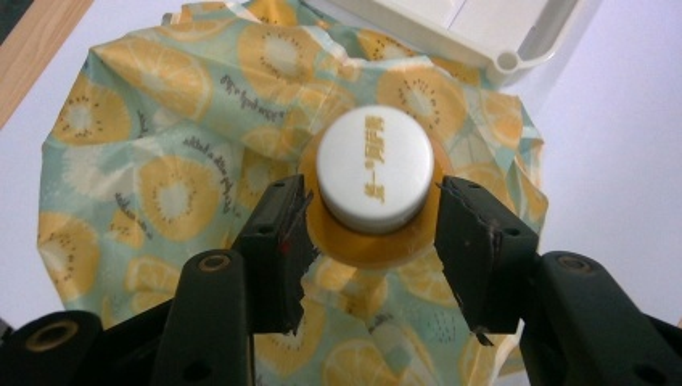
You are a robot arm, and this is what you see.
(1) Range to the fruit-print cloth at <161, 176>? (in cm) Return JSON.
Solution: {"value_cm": 18.7}
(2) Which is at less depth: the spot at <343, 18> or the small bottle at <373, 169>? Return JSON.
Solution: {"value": "small bottle at <373, 169>"}
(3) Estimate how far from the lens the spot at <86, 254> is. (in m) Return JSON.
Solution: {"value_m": 0.185}
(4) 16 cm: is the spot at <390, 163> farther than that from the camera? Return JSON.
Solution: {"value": false}
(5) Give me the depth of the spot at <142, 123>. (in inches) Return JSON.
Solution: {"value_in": 7.7}
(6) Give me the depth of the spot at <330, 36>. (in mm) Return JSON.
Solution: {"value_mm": 195}
